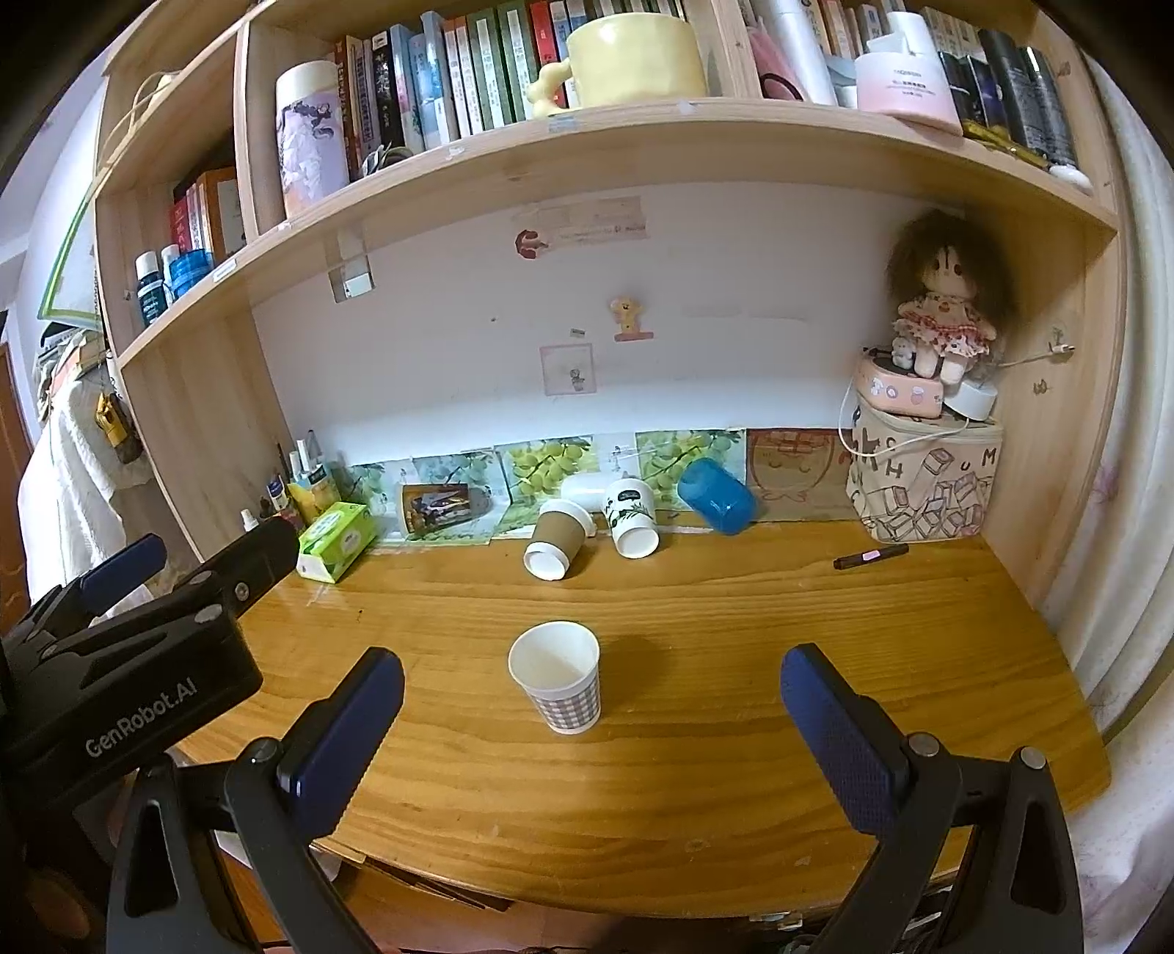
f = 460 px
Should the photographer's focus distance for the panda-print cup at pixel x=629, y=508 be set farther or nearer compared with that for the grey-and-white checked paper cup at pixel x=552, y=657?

farther

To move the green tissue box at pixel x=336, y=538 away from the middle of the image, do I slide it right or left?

left

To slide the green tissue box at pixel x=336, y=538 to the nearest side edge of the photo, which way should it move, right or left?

left

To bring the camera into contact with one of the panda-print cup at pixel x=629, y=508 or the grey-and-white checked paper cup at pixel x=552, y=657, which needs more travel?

the panda-print cup

